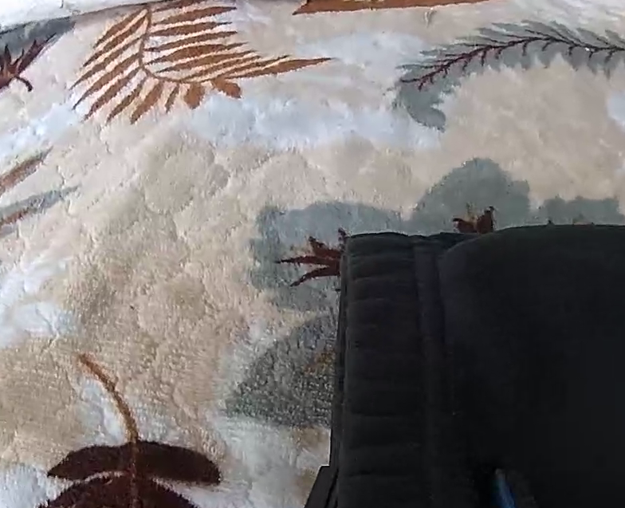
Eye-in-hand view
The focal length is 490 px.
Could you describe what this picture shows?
A black piece of clothing with a ribbed band lies on a soft cream blanket decorated with brown and grey leaves and flowers.

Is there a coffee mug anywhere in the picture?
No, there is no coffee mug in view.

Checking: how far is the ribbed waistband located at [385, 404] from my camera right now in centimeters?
10.8 cm

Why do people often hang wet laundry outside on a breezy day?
Moving air carries moisture away, so the laundry dries faster.

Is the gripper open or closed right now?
Can't tell from this view

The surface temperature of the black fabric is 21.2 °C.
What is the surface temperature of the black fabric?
21.2 °C

